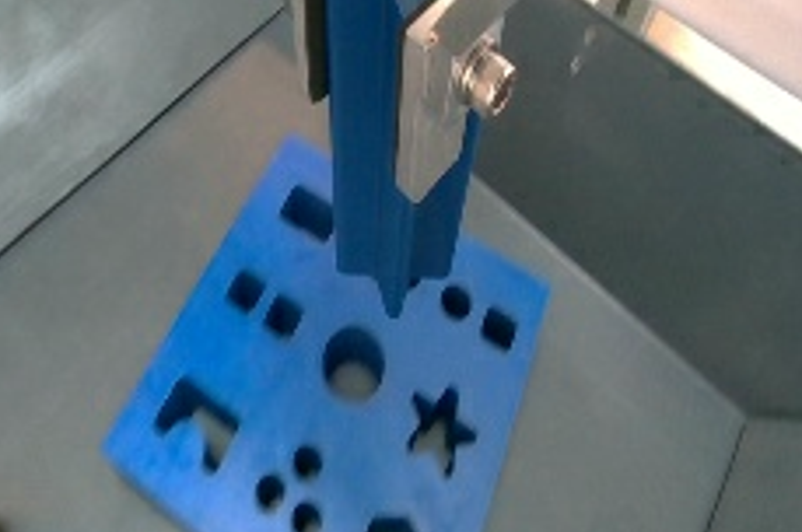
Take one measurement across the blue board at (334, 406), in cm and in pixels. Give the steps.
Actual span ≈ 22.8 cm
Opposite edges: (179, 315), (490, 498)
Span in pixels = √((490 − 179)² + (498 − 315)²) = 361 px
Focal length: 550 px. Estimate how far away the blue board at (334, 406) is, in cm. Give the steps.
Distance from the camera = focal length × actual span ÷ span in pixels = 550 × 22.8 ÷ 361 = 34.7 cm
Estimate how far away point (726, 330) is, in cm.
39.5
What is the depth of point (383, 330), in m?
0.39
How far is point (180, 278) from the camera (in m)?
0.46
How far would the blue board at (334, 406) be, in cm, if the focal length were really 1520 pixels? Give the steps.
Distance from the camera = focal length × actual span ÷ span in pixels = 1520 × 22.8 ÷ 361 = 96.0 cm
